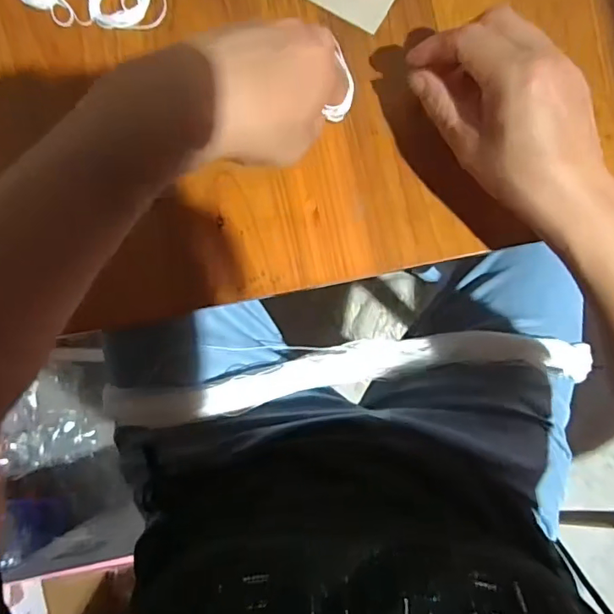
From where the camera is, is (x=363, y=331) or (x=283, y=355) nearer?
(x=283, y=355)

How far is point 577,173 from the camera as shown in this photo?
0.853 ft

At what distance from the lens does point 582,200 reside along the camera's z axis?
261mm

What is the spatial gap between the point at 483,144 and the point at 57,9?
0.307 m

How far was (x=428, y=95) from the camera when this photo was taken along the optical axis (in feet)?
0.959

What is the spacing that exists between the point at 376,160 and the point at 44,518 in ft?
3.647

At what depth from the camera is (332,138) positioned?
1.125 feet

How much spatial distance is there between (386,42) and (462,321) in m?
0.308

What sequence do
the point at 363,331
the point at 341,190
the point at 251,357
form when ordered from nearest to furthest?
the point at 341,190
the point at 251,357
the point at 363,331

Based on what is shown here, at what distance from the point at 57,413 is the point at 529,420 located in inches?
39.64

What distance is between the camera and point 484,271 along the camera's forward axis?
54.3cm

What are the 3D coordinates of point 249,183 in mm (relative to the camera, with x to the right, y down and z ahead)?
(-40, -86, 344)

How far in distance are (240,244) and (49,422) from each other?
38.21 inches

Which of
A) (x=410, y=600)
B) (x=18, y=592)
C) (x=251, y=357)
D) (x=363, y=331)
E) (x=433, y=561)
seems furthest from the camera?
(x=363, y=331)

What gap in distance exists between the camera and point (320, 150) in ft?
1.127

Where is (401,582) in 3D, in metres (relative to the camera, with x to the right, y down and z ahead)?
(0.048, 0.142, 0.260)

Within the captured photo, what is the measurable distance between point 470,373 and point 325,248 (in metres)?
0.248

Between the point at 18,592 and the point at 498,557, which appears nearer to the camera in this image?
the point at 498,557

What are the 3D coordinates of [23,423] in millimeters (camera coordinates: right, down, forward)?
(-634, 258, 1087)

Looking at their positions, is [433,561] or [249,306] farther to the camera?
[249,306]

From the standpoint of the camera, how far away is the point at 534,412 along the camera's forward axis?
485mm

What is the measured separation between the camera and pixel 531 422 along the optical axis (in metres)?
0.485

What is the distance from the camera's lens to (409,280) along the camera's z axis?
104.7 cm
